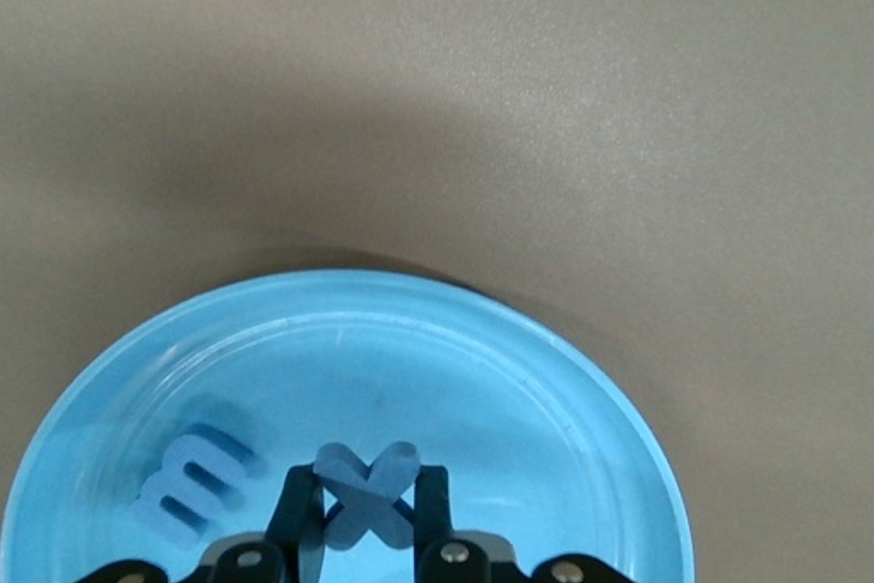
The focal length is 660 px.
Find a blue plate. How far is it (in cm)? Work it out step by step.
Pixel: (301, 361)
Edge pixels: (31, 444), (655, 442)
Size in pixels = √((655 − 31)² + (444 − 442)²) = 624 px
True size ≈ 16.9 cm
Depth = focal length × true size ÷ size in pixels = 660 × 16.9 ÷ 624 = 17.9 cm
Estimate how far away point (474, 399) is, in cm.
19.6
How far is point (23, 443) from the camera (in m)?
0.204
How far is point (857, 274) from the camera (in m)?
0.192
